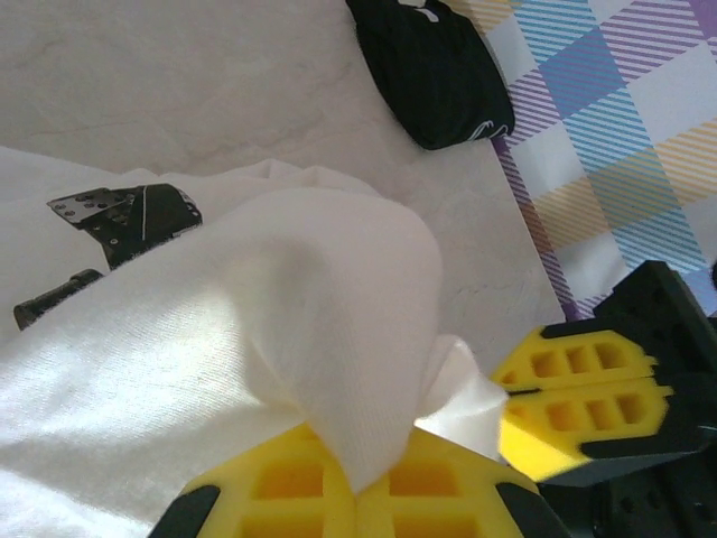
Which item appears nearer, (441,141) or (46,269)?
(46,269)

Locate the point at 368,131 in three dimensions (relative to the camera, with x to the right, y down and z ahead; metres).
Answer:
(0.017, -0.147, 0.465)

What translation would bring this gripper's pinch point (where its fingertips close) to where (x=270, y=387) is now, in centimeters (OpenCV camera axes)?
(-1.8, -1.0, 0.2)

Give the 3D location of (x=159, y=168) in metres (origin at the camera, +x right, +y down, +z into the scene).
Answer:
(-0.134, -0.071, 0.306)

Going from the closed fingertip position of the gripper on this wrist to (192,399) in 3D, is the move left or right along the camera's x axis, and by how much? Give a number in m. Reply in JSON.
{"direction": "left", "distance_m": 0.038}

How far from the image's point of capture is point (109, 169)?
284 mm

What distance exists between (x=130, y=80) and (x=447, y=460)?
0.340 metres

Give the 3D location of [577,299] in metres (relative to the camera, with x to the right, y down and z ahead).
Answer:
(0.354, 0.046, 0.686)

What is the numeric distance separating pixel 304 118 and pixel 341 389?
1.228 ft

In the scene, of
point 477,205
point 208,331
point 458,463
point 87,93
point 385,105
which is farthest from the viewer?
point 477,205

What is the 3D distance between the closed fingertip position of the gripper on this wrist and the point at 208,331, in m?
0.039

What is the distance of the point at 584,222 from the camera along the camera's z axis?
0.651 metres

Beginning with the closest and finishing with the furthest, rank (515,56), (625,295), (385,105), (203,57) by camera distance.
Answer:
(625,295) → (203,57) → (385,105) → (515,56)

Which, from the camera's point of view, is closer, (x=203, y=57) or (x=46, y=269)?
(x=46, y=269)

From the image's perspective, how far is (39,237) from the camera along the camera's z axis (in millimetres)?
202

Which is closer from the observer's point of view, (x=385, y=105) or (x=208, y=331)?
(x=208, y=331)

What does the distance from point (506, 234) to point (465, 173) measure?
0.101 metres

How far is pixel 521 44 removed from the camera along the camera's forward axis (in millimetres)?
647

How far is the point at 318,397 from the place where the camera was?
0.253ft

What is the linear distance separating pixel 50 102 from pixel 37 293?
0.147m

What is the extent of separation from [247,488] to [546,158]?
0.705 metres

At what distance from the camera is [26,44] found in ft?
0.900

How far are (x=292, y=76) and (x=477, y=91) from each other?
0.266 meters

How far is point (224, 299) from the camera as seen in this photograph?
3.66 inches

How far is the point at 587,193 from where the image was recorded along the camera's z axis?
63.8 centimetres

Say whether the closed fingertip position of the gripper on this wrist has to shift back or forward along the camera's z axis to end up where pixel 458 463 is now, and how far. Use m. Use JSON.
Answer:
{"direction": "back", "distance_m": 0.023}

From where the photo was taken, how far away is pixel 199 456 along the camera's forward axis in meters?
0.107
